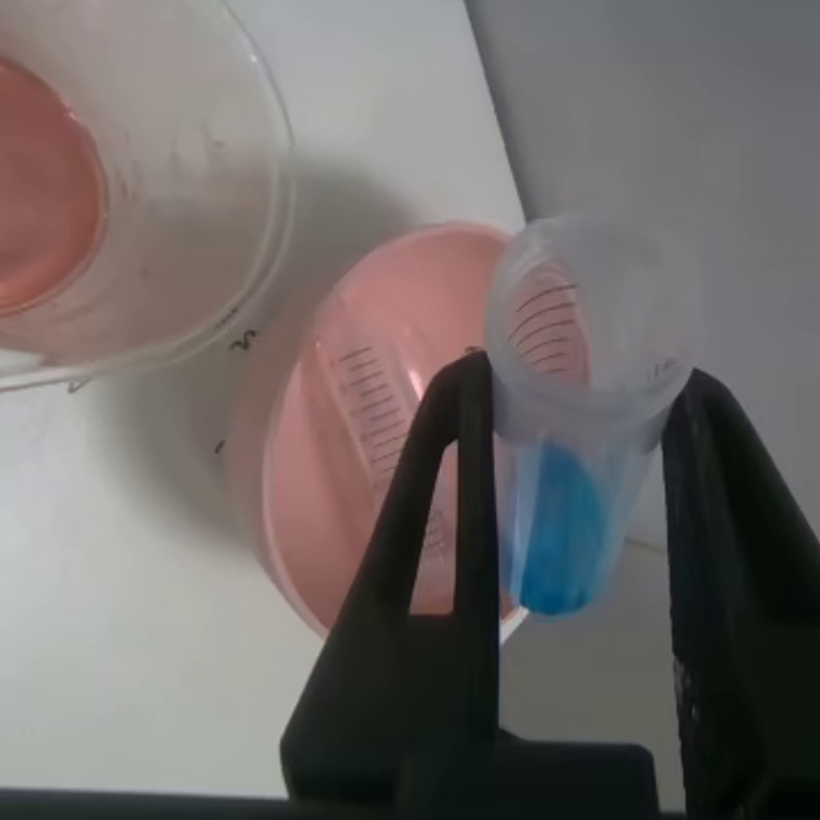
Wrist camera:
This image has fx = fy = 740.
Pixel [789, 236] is 12.9 cm above the table.
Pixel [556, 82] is 3.5 cm above the table.
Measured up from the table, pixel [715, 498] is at 20.7 cm.
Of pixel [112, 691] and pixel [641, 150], pixel [112, 691] is lower.
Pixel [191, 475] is 0.0 cm above the table.
